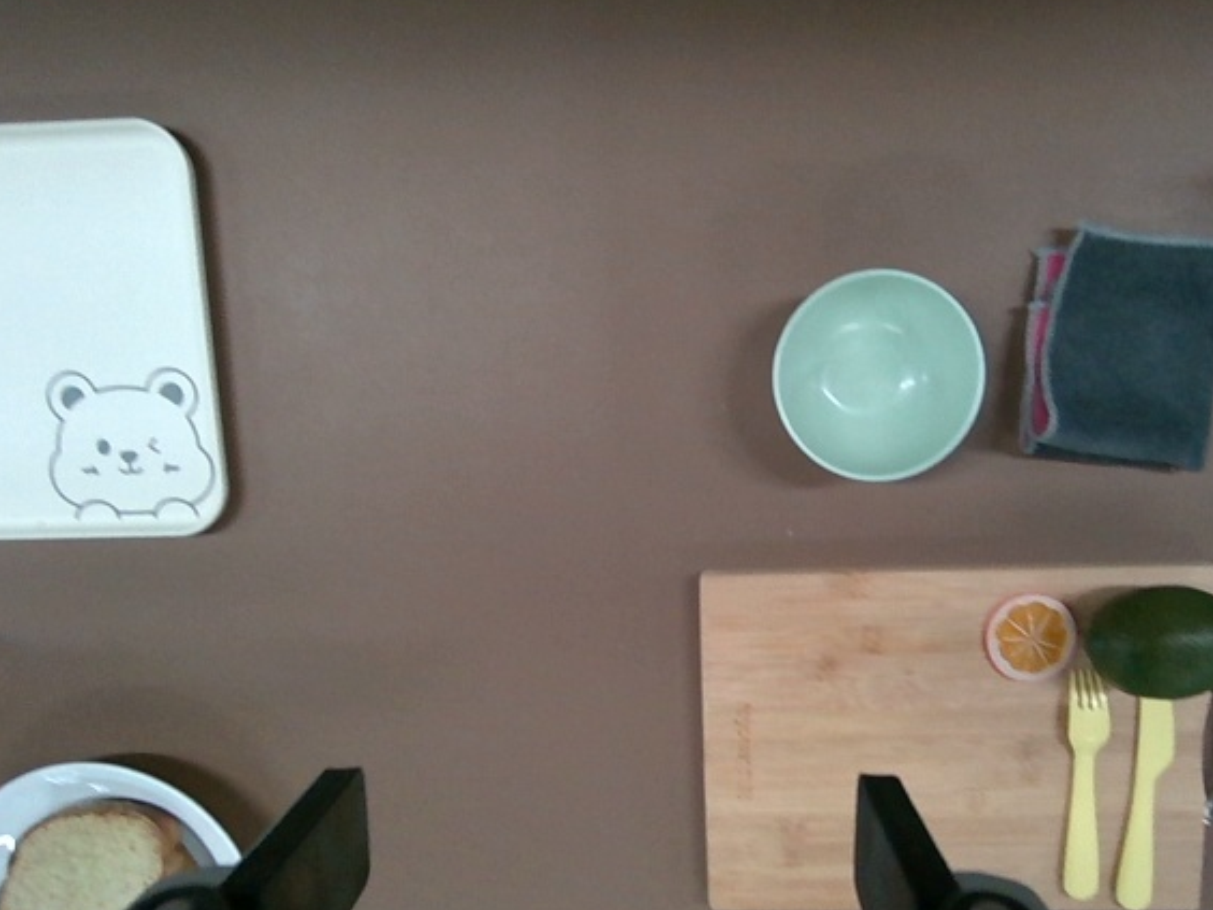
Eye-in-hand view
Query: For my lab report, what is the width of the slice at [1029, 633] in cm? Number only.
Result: 6
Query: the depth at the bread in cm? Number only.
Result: 55
